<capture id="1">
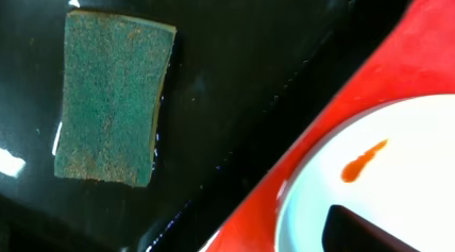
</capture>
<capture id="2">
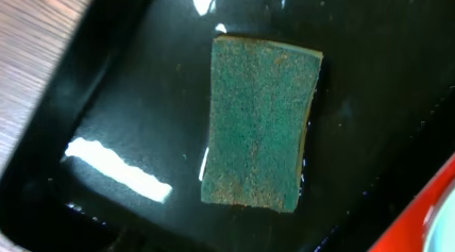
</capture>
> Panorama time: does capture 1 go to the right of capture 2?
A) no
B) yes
B
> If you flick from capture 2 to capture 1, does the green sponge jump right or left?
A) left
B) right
A
